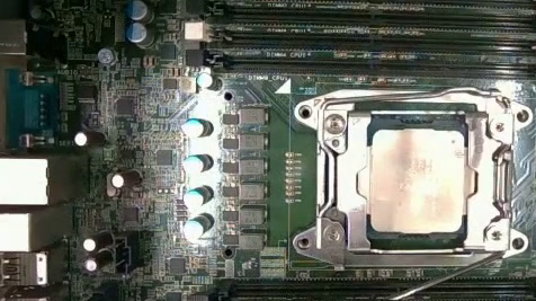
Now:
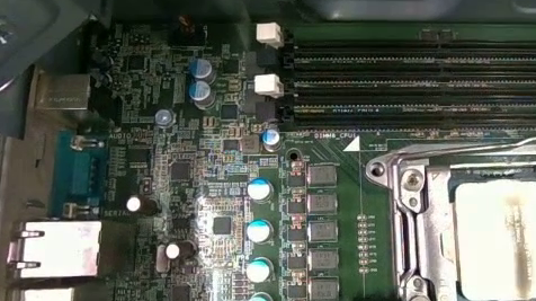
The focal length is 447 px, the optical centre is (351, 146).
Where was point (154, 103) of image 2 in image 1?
[97, 40]
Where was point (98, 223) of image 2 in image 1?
[45, 161]
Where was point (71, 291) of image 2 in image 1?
[28, 216]
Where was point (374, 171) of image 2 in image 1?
[303, 113]
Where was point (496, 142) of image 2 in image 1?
[419, 90]
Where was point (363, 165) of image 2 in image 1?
[292, 107]
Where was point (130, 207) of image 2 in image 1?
[77, 142]
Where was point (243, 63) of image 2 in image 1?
[180, 3]
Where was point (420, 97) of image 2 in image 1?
[351, 43]
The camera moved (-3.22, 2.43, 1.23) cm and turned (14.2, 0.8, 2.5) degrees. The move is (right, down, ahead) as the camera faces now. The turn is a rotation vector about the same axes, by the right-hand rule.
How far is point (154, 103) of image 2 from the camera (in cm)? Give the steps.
In image 1: (97, 40)
Lens distortion: small
Without the rotation = (97, 40) rotated by (-14.2, -0.8, -2.5) degrees = (93, 163)
Disparity in x = 93 - 154 = -61 px
Pixels from centre = 93 - 351 = -258 px
Depth = (focal length * move right - pixels from centre * move ahead) / disparity = (447 * (-3.22) - (-258) * 1.23) / (-61) = (-1439.34 - (-317.34)) / (-61) = -1122 / (-61) = 18.4 cm
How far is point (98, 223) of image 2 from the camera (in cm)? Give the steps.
In image 1: (45, 161)
Lens distortion: small
Without the rotation = (45, 161) rotated by (-14.2, -0.8, -2.5) degrees = (25, 290)
Disparity in x = 25 - 98 = -73 px
Pixels from centre = 25 - 351 = -326 px
Depth = (focal length * move right - pixels from centre * move ahead) / disparity = (447 * (-3.22) - (-326) * 1.23) / (-73) = (-1439.34 - (-400.98)) / (-73) = -1038.36 / (-73) = 14.2 cm
